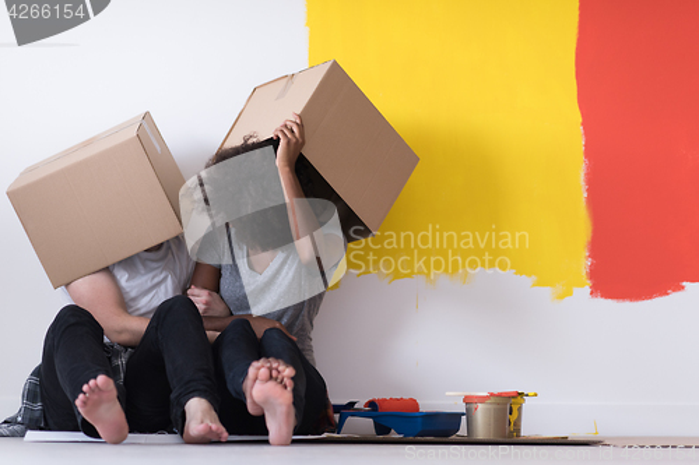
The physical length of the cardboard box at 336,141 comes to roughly 0.49 m.
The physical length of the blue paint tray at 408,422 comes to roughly 0.35 m.
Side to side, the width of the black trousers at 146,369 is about 0.42 m.
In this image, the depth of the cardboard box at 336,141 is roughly 2.35 m.
